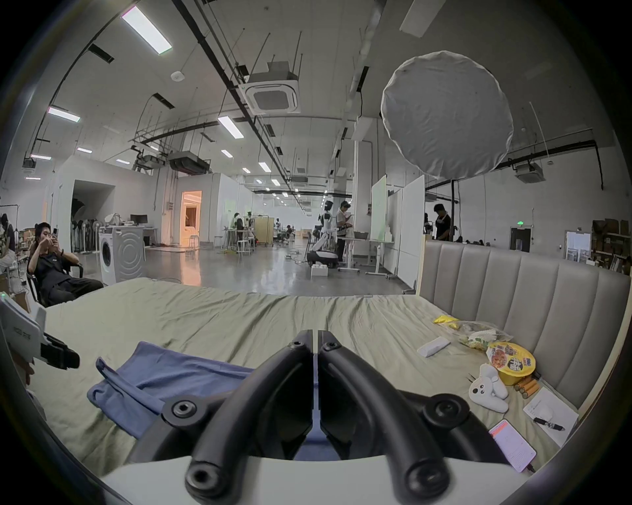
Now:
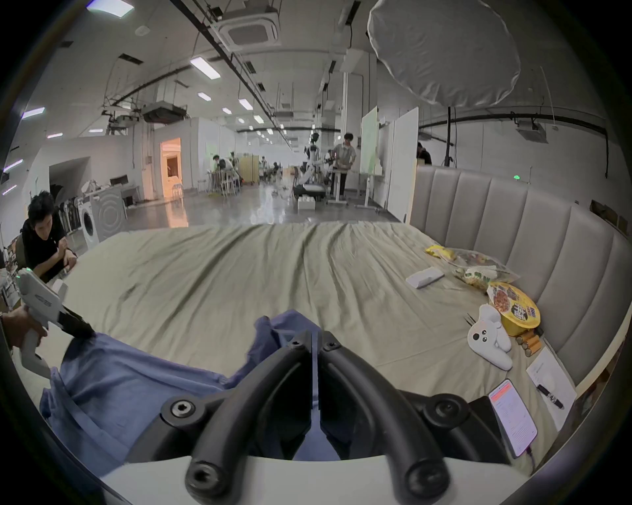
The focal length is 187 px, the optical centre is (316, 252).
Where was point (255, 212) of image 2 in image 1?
[267, 274]
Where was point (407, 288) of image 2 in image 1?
[417, 357]
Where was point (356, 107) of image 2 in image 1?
[366, 173]
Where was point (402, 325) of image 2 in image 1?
[413, 388]
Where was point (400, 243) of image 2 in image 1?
[412, 316]
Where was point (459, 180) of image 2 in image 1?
[462, 254]
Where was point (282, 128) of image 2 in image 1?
[297, 192]
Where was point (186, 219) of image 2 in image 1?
[199, 272]
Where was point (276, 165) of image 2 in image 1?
[289, 228]
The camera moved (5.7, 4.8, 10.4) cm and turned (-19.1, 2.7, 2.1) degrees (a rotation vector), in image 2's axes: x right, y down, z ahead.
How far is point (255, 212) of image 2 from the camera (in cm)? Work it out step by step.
In image 1: (267, 274)
Lens distortion: small
With the camera's turn undone = (267, 274) rotated by (19.1, -2.7, -2.1) degrees = (256, 213)
Shift in x = 256 − 255 = 1 px, too small to triangulate
Depth by eye ≈ 329.8 cm
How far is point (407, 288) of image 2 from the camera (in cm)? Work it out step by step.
In image 1: (417, 357)
Lens distortion: too large to triangulate
Depth by eye ≈ 45.0 cm
